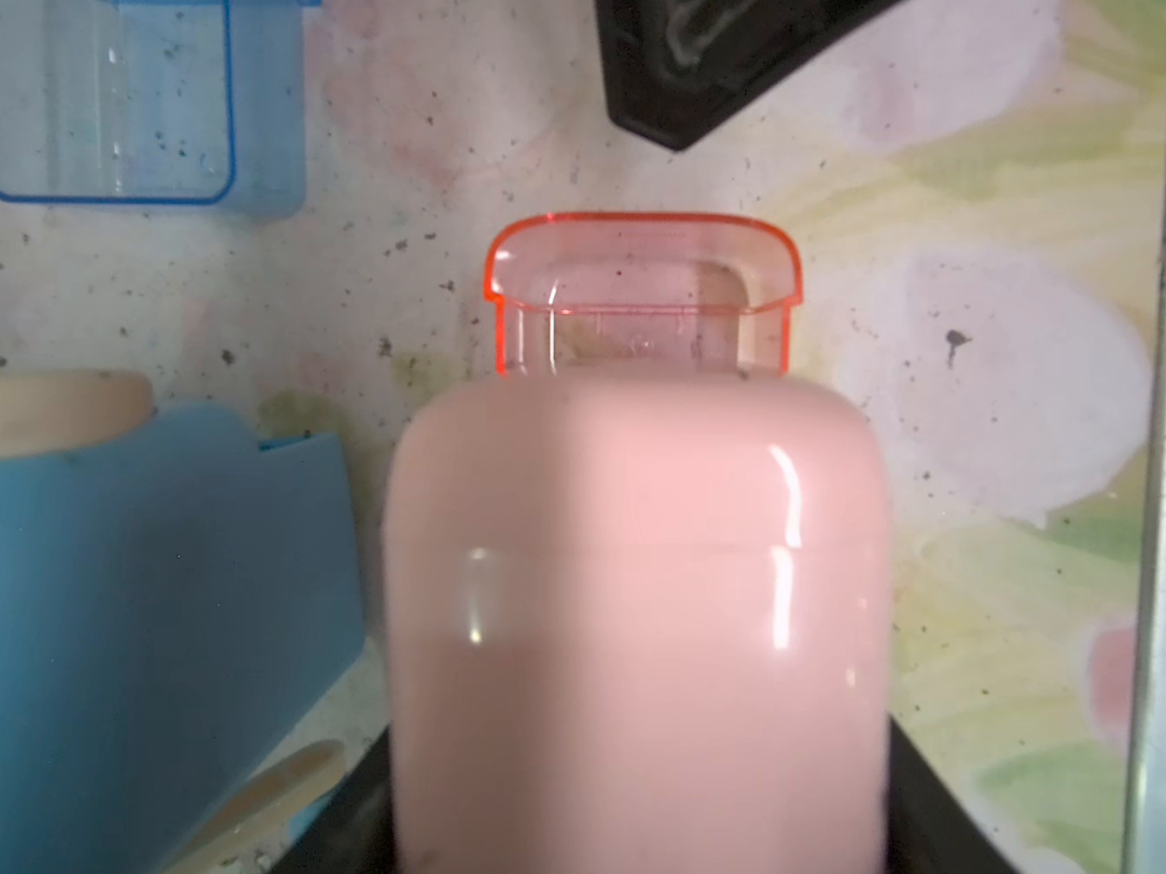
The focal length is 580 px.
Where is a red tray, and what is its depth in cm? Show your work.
Location: (640, 292)
Endpoints: (484, 292), (803, 293)
Size in pixels = sqrt((803 - 484)**2 + (293 - 292)**2) = 319 px
True size ~ 7.3 cm
Distance from the camera = focal length * true size / size in pixels = 580 * 7.3 / 319 = 13.3 cm
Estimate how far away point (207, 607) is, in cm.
8.7
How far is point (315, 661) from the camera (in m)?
0.113
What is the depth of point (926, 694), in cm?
13.3
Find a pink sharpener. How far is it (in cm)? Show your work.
Location: (636, 617)
Endpoints: (387, 626), (890, 626)
Size in pixels = 890 - 387 = 503 px
True size ~ 5.1 cm
Distance from the camera = focal length * true size / size in pixels = 580 * 5.1 / 503 = 5.9 cm
